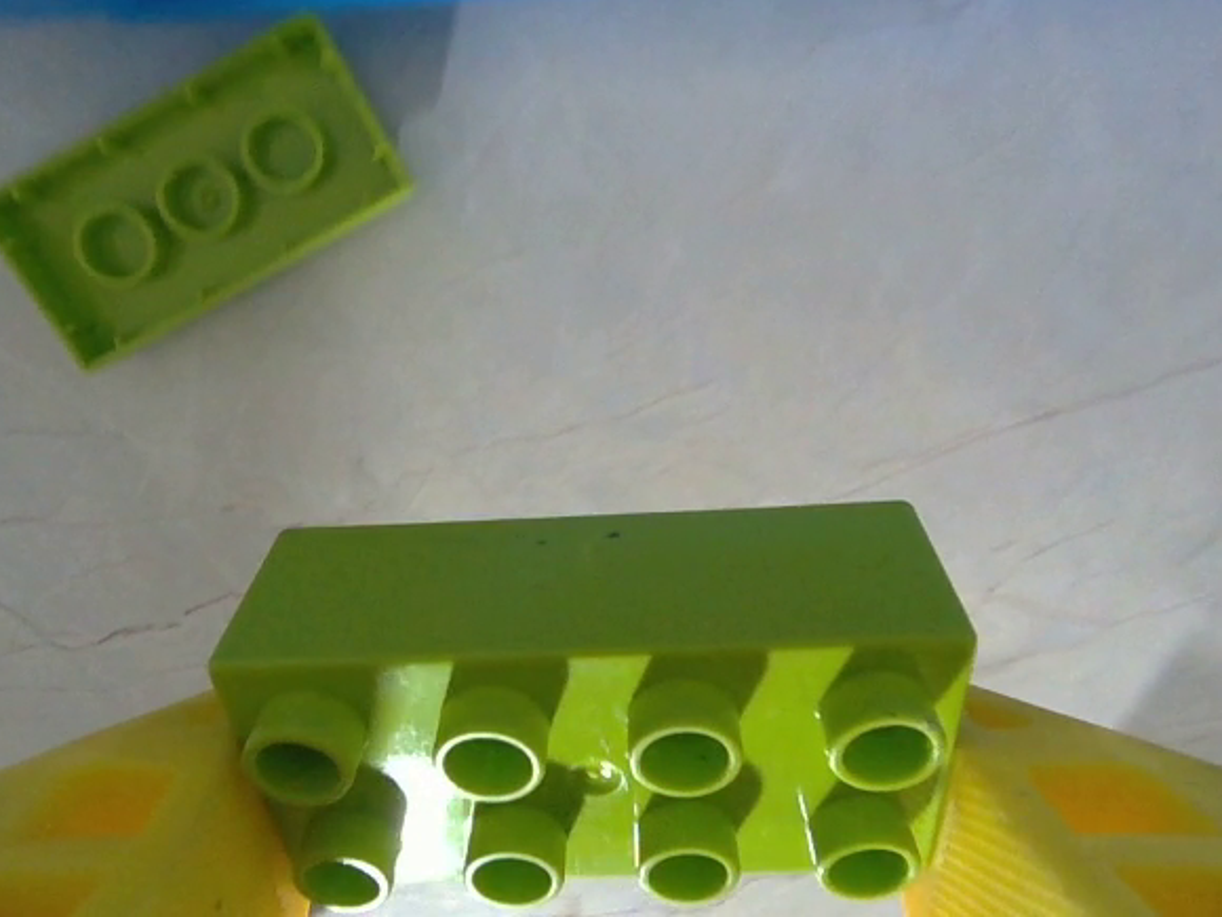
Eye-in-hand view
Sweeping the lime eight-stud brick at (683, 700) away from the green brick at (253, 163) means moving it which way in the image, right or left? right
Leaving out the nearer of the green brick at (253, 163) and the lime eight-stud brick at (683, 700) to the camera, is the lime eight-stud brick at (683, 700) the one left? no
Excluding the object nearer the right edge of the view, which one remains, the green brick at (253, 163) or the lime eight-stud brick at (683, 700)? the green brick
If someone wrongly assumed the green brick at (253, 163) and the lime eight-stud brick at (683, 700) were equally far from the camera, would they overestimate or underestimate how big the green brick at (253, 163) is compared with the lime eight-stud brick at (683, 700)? underestimate
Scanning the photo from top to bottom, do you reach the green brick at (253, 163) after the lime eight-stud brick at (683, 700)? no
